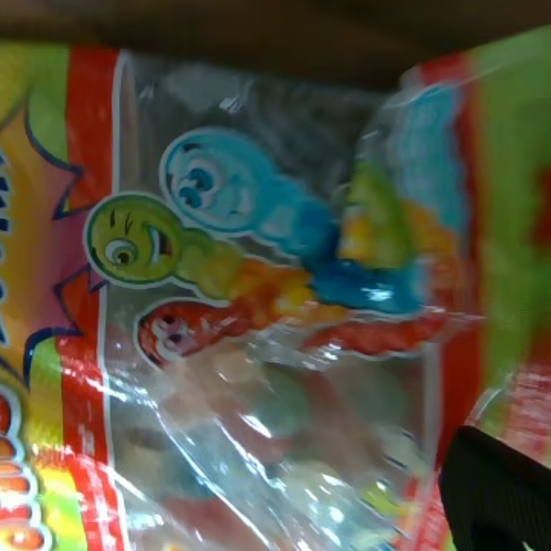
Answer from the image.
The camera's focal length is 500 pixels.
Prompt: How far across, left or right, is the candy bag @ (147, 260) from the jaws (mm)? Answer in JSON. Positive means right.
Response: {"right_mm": -10}

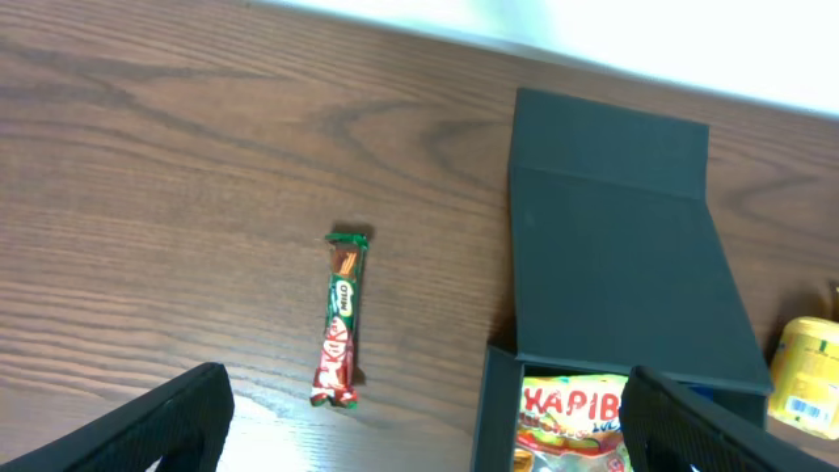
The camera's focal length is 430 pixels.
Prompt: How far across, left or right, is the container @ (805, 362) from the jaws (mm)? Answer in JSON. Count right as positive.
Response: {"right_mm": 332}

